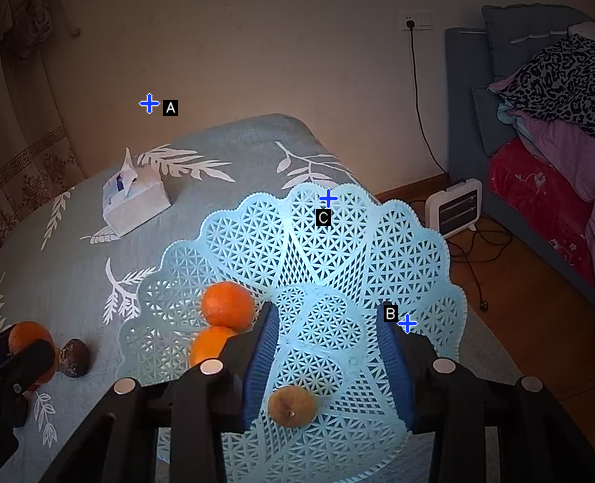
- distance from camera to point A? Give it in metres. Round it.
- 0.96 metres
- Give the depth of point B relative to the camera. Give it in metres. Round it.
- 0.16 metres
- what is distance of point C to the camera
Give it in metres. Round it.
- 0.23 metres
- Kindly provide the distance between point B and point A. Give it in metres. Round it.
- 1.17 metres
